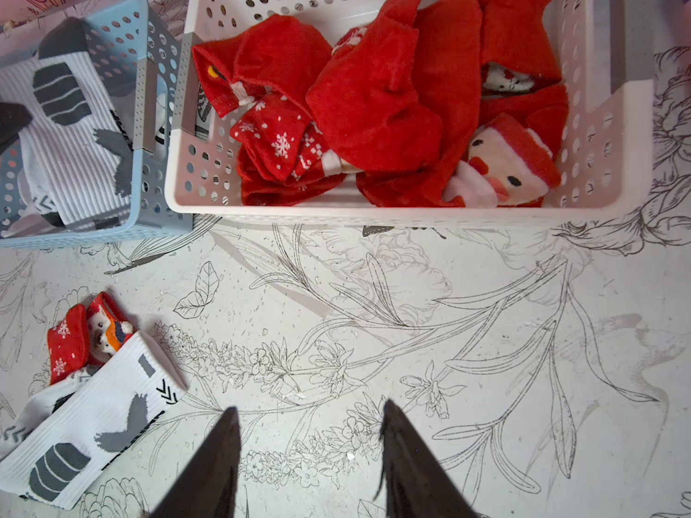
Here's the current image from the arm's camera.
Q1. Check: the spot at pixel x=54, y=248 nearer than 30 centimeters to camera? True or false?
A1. false

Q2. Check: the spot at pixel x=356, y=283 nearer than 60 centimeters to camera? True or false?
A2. true

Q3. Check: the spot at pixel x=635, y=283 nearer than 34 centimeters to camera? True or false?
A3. true

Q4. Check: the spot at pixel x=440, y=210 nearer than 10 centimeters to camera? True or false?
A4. false

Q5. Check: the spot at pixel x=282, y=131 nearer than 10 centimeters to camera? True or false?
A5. false

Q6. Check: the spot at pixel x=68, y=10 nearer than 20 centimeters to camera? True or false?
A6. false

